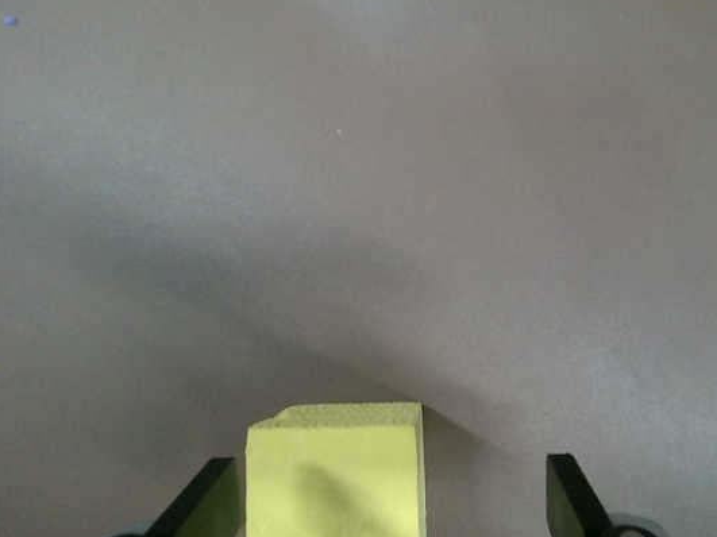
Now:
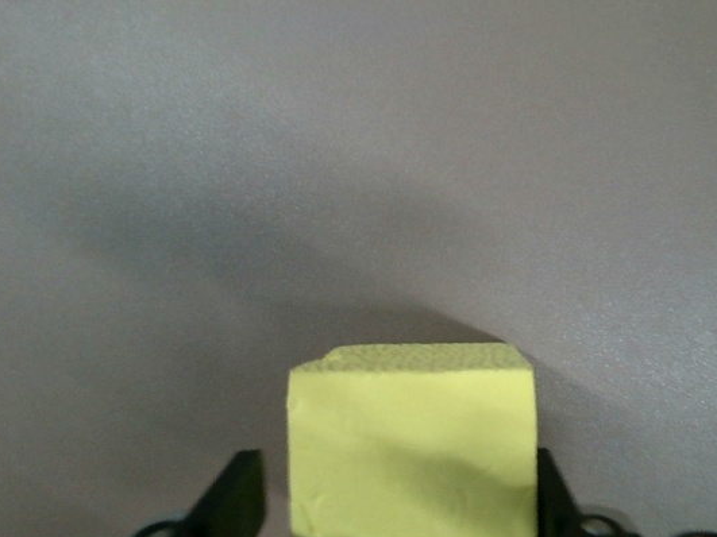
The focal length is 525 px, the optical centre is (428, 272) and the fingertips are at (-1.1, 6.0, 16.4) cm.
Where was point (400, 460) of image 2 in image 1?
[323, 494]
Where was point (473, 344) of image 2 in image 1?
[391, 404]
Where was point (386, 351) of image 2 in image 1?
[324, 410]
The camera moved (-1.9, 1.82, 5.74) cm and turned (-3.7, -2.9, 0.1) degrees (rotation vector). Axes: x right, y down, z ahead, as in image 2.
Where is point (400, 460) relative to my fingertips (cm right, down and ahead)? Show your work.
Same point in image 1: (323, 494)
Lens distortion: small
Corrected for the turn = (323, 494) rotated by (3.7, 2.9, -0.1) degrees = (353, 453)
Parallax in x = 353 - 400 = -47 px
Pixels from centre = 353 - 428 = -75 px
Depth = (focal length × move right - pixels from centre × move ahead) / parallax = (525 × (-1.9) - (-75) × 5.74) / (-47) = (-997.5 - (-430.5)) / (-47) = -567 / (-47) = 12.1 cm
Right of the camera = (x - centre x) × depth / focal length = (400 - 428) × 12.1 / 525 = -0.6 cm
Down from the camera = (y - centre y) × depth / focal length = (460 - 272) × 12.1 / 525 = 4.3 cm
Offset = (right, down, depth) - fingertips = (-0.6, 4.3, 12.1) - (-1.1, 6.0, 16.4) = (0.5, -1.7, -4.3) cm
Would the fingertips close on that exact spot? no
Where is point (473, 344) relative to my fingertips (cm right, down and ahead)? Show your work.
Same point in image 1: (391, 404)
Lens distortion: small
Corrected for the turn = (391, 404) rotated by (3.7, 2.9, -0.1) degrees = (418, 368)
Parallax in x = 418 - 473 = -55 px
Pixels from centre = 418 - 428 = -10 px
Depth = (focal length × move right - pixels from centre × move ahead) / parallax = (525 × (-1.9) - (-10) × 5.74) / (-55) = (-997.5 - (-57.4)) / (-55) = -940.1 / (-55) = 17.1 cm
Right of the camera = (x - centre x) × depth / focal length = (473 - 428) × 17.1 / 525 = 1.5 cm
Down from the camera = (y - centre y) × depth / focal length = (344 - 272) × 17.1 / 525 = 2.3 cm
Offset = (right, down, depth) - fingertips = (1.5, 2.3, 17.1) - (-1.1, 6.0, 16.4) = (2.6, -3.7, 0.7) cm
Would the fingertips close on that exact spot? no
